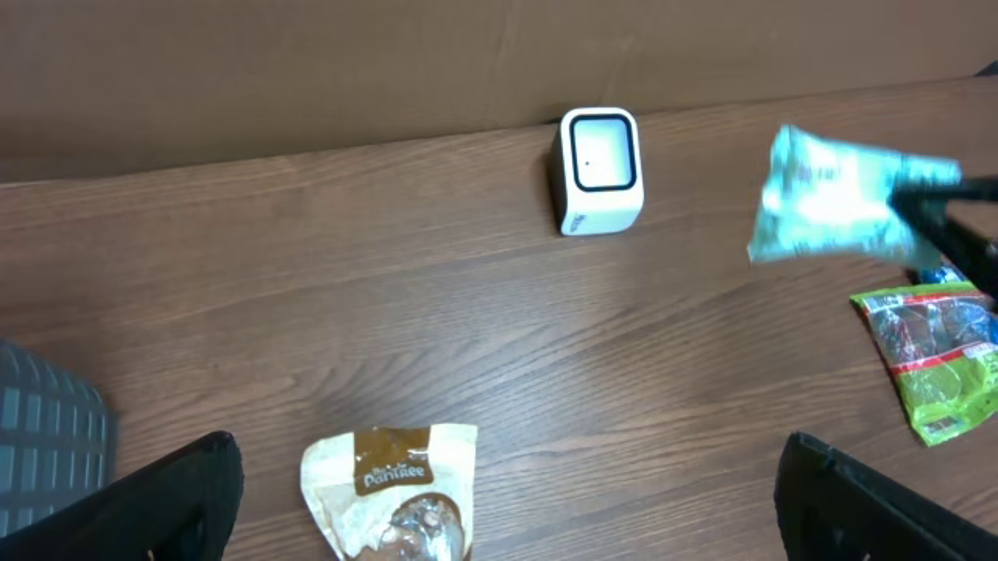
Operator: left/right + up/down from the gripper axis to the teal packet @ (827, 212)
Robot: Right 215 mm; down 33 mm
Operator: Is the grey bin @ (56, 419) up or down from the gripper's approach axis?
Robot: Down
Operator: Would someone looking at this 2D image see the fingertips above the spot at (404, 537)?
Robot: Yes
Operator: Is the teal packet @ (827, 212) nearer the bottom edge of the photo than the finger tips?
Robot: No
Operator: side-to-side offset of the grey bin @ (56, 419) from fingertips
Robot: Left 320 mm
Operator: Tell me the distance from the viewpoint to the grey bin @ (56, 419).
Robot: 360 mm
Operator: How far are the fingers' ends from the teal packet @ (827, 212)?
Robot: 331 mm
